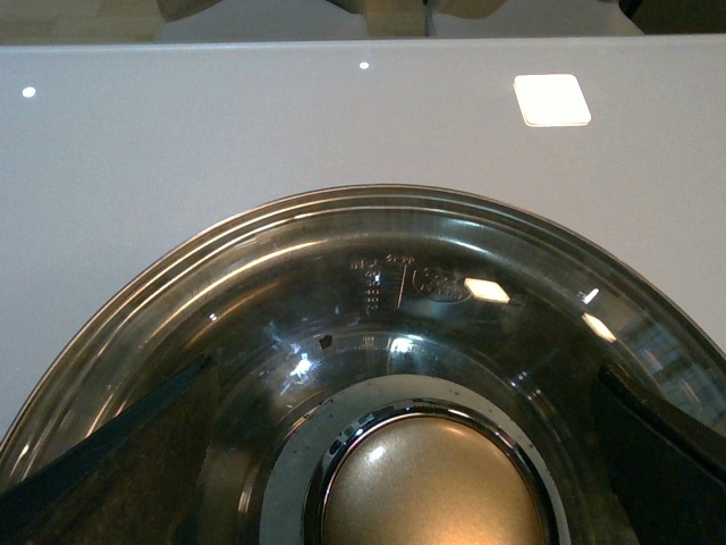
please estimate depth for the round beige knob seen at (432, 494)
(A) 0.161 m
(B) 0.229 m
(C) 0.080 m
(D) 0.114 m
C
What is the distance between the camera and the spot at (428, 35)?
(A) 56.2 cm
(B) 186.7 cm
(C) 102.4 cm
C
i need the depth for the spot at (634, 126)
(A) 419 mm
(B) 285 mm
A
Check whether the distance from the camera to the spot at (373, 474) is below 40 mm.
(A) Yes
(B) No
B
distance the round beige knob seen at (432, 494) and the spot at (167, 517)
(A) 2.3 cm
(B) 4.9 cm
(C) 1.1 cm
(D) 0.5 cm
B
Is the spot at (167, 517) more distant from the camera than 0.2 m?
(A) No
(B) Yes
A
